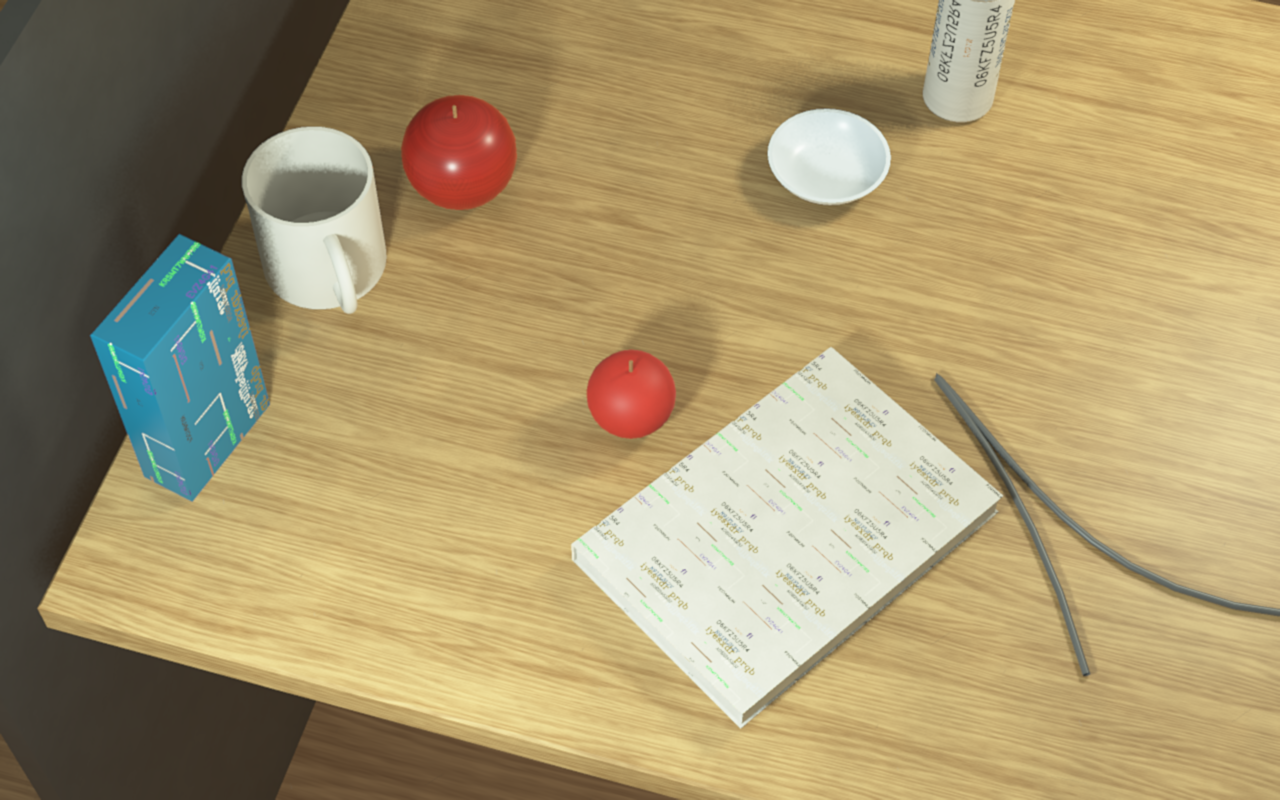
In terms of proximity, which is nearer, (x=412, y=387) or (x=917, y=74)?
(x=412, y=387)

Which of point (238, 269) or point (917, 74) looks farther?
point (917, 74)

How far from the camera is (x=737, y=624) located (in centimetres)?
127.5

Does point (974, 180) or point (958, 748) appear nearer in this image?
point (958, 748)

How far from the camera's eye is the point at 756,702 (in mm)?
1246

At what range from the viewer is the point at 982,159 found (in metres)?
1.51

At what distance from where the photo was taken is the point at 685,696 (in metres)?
1.27

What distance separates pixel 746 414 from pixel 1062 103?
38.7 cm

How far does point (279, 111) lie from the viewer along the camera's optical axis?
169.4cm

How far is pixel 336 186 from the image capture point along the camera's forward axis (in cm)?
145.6

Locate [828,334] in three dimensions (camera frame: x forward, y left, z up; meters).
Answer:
(1.425, -0.131, 0.046)

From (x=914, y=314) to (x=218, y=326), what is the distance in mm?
483

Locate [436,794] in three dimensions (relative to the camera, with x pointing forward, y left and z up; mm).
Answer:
(2159, 215, -417)

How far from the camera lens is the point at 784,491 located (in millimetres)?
1329

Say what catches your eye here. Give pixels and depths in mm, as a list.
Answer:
- mug [310, 193]: 1462 mm

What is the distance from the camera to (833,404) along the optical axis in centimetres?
136.7

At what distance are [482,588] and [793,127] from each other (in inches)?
17.09

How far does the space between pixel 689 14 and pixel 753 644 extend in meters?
0.56
